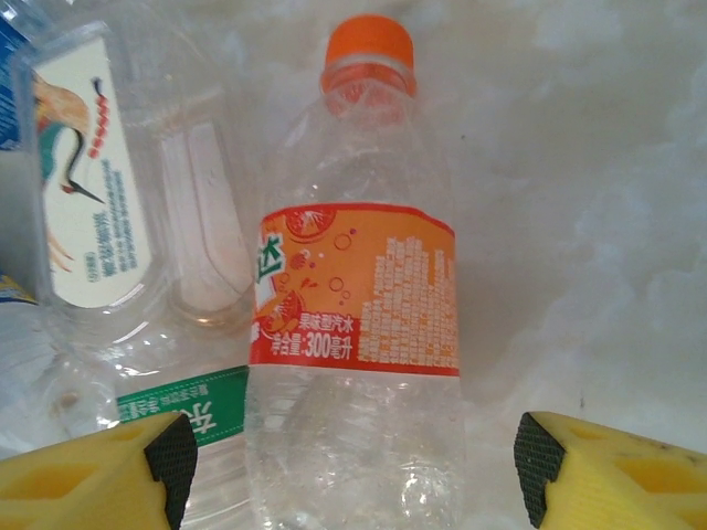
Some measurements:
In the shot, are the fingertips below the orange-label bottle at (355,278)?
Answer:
Yes.
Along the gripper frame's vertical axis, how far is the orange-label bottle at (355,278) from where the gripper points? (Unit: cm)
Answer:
Up by 2.4 centimeters.
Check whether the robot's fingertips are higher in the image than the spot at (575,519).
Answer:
Yes.
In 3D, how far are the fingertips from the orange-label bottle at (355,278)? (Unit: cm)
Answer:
About 3.6 centimeters.
